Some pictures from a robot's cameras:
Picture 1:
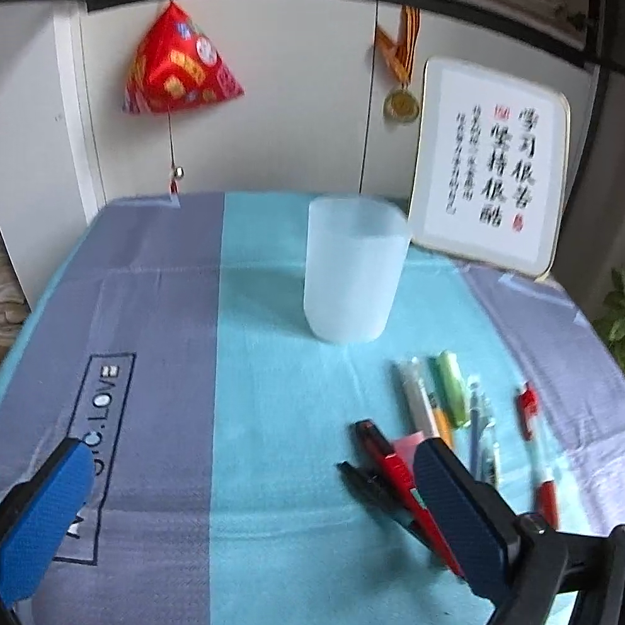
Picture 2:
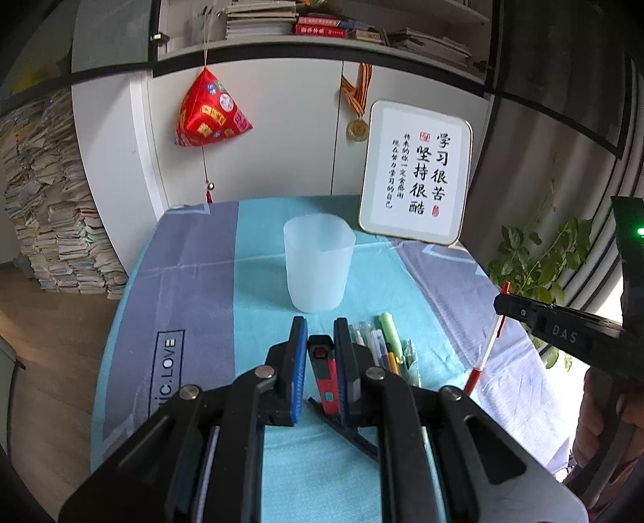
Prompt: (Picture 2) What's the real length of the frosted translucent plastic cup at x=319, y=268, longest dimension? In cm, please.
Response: About 11.4 cm.

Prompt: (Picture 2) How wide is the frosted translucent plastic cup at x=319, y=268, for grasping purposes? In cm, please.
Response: About 6.8 cm.

